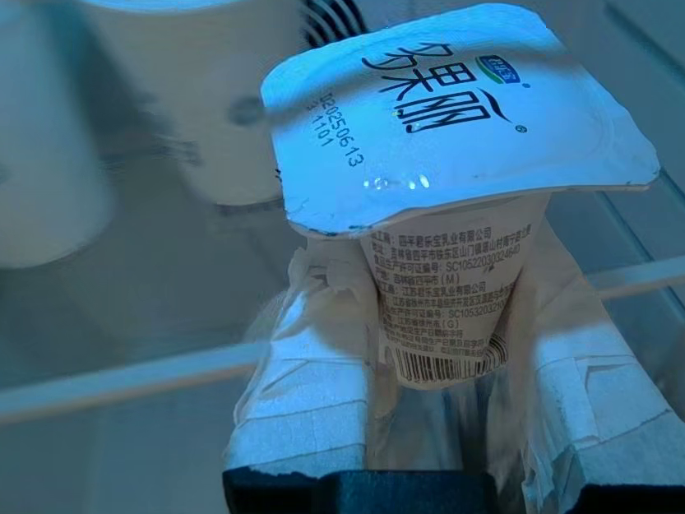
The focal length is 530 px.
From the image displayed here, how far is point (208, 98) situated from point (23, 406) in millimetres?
107

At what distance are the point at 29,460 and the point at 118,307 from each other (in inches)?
3.51

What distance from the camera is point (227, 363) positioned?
0.171 m

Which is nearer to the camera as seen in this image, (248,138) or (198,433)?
(248,138)

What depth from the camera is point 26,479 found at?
10.63 inches

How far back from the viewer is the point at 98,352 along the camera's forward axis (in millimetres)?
328

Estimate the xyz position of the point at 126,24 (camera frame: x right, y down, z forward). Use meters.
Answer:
(-0.059, -0.064, 0.150)

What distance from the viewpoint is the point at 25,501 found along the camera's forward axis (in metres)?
0.265

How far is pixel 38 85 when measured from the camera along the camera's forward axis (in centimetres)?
17.6

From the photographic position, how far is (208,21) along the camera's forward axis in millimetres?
151

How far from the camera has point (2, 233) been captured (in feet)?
0.654

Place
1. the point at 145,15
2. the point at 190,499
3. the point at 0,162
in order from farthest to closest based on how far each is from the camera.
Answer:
the point at 190,499
the point at 0,162
the point at 145,15

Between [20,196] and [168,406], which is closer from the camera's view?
[20,196]

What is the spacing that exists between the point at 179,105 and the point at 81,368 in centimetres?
21.4

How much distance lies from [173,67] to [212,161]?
3.7 centimetres

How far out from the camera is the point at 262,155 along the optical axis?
0.650 feet

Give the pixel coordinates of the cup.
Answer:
(451, 195)

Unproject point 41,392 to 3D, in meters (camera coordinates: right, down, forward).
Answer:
(-0.090, 0.041, 0.168)
